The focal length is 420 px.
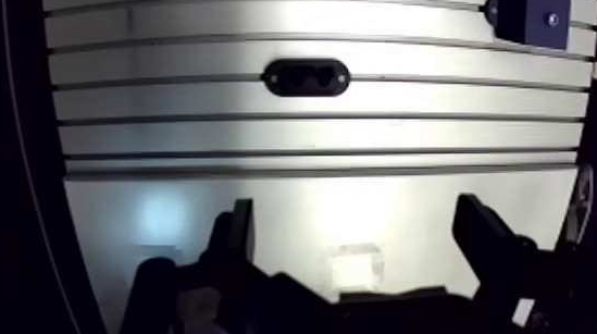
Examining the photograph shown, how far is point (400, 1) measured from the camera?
1.581ft

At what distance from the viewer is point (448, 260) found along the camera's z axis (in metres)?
0.627

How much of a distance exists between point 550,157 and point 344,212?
0.351 metres

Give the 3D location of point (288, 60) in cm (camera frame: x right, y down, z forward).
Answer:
(-1.1, -12.9, 49.3)

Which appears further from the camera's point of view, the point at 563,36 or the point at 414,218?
the point at 414,218

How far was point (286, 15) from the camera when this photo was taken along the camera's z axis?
0.474 metres

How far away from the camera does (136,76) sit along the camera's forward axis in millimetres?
486

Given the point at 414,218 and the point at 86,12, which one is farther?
the point at 414,218

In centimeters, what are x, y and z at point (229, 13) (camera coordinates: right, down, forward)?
(-8.0, -18.2, 46.7)

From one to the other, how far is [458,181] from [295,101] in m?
0.261

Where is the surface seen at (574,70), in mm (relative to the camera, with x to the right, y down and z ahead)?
(425, -145, 525)

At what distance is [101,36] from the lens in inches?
18.13

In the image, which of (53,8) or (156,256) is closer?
(53,8)

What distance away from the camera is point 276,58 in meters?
0.493

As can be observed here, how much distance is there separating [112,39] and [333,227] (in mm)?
388

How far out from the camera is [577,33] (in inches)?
19.79

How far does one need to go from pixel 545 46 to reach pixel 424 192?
262 millimetres

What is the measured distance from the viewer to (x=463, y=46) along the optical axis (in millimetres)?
507

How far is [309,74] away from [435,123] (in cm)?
18.9

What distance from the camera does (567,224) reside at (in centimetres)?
62.3

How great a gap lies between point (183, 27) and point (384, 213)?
1.201ft
